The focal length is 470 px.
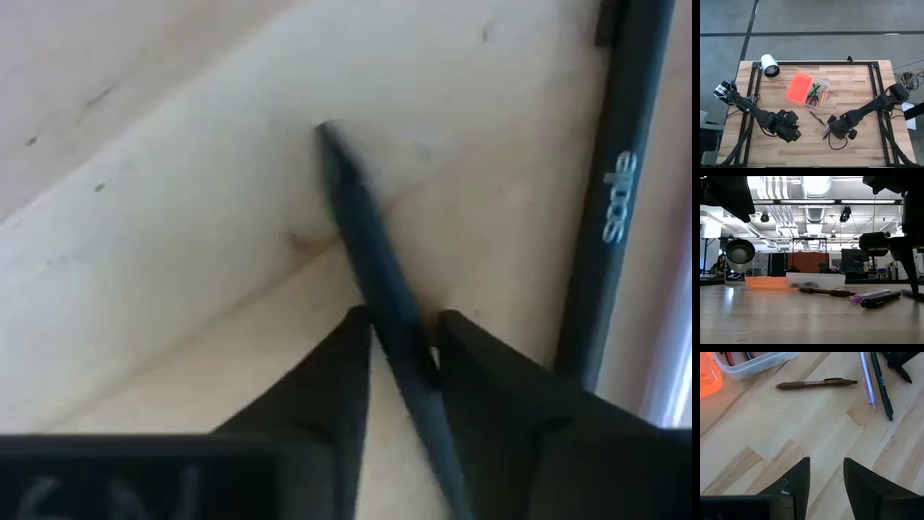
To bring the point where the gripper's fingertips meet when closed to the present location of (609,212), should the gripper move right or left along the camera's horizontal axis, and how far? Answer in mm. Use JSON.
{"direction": "right", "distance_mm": 30}

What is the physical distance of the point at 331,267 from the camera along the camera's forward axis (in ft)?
0.28

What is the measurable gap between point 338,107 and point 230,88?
0.02 m

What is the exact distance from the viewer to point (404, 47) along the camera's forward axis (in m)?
0.07

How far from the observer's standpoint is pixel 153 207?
0.09 meters

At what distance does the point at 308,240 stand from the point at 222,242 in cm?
1.5

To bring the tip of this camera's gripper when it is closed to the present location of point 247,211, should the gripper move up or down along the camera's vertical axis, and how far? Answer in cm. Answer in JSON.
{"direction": "up", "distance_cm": 2.6}

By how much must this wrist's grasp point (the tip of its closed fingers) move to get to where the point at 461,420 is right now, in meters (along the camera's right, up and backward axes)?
(0.005, -0.010, 0.027)

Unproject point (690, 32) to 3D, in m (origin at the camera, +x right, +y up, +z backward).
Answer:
(0.055, 0.036, -0.072)

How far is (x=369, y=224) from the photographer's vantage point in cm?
8.0

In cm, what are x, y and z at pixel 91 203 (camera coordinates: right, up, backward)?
(-4.7, 1.0, -8.9)

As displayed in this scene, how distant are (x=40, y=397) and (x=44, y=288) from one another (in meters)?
0.02

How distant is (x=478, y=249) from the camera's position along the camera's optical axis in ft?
0.28

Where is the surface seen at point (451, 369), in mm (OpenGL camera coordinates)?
(19, -20, -83)

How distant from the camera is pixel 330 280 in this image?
0.282 ft

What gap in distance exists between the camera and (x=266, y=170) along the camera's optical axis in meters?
0.08

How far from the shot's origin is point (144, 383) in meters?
0.10

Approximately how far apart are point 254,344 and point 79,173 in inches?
1.77

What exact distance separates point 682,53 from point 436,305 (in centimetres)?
5.8

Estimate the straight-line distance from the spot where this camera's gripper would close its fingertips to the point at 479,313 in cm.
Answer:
2.5

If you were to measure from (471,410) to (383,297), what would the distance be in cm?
2.4

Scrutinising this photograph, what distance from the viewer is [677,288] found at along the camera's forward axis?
0.08 metres
